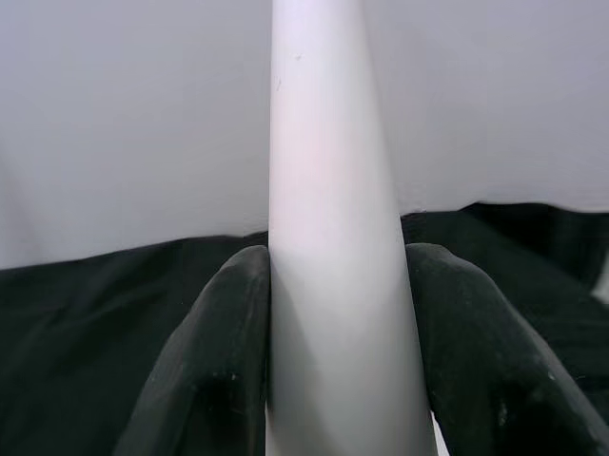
Does the gap between the lens and the spot at pixel [325, 433] exceed 2.9 centimetres? Yes or no?
Yes

Compared with the spot at pixel [422, 338], is the spot at pixel [346, 32] closer to the camera? Yes or no?
No

From the camera, how far is the spot at pixel [303, 207]? A rough figure will do. Write numbers in words.
Nine centimetres

Please give distance of the spot at pixel [303, 207] from the spot at pixel [325, 433]. A rough figure will do. Write numbers in words.
Four centimetres

